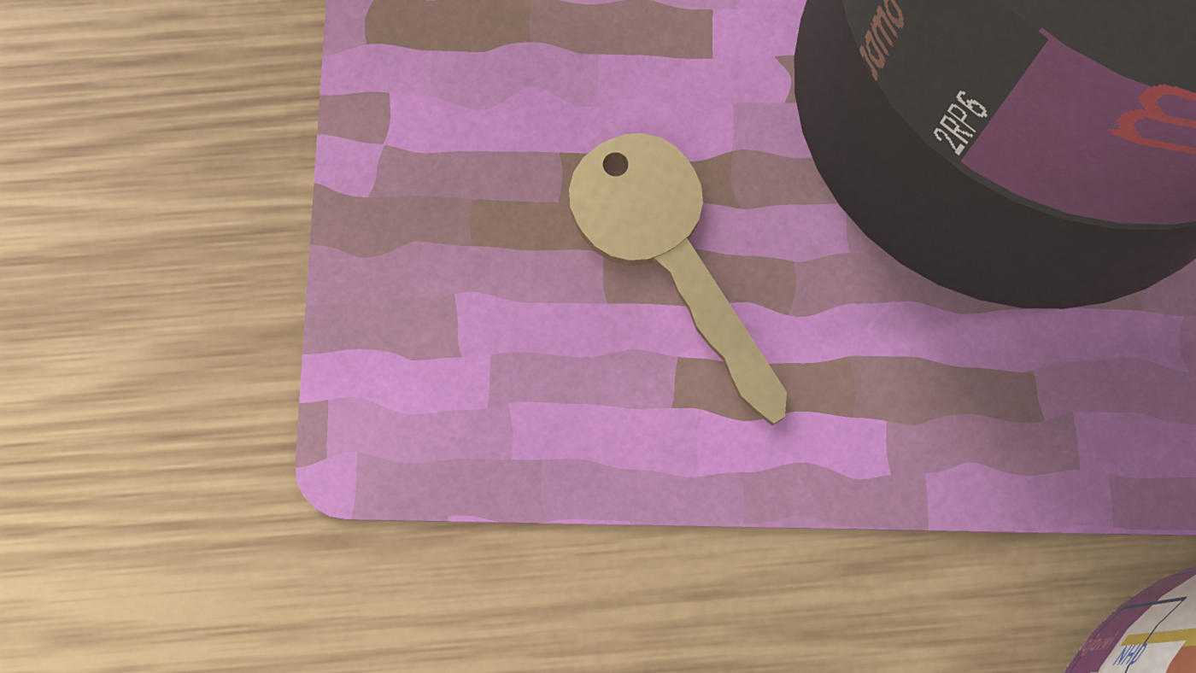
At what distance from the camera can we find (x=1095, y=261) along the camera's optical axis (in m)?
0.20

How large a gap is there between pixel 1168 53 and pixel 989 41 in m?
0.02

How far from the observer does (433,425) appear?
0.719 feet

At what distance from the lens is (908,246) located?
219 millimetres

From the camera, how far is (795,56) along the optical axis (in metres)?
0.23

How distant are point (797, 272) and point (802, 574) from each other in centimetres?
4.6

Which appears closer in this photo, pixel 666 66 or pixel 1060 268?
pixel 1060 268

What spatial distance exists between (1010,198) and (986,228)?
1.2 cm

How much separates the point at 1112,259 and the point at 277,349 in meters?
0.12

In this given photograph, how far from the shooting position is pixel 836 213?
0.23 meters

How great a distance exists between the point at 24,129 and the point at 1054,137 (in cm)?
15.7

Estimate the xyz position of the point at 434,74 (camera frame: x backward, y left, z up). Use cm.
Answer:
(-23.3, 2.6, 4.2)

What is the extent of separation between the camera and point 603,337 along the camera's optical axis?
0.731 ft

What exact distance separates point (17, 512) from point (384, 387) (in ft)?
0.19

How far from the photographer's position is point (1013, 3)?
150mm

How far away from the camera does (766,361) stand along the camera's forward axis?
0.22 m

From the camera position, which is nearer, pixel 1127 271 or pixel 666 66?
pixel 1127 271

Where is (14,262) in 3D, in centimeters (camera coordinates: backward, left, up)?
(-22.5, 9.0, 1.1)

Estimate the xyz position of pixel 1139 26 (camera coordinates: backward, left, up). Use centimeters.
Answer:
(-14.0, -5.2, 3.0)

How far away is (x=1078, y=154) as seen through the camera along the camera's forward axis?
0.17m
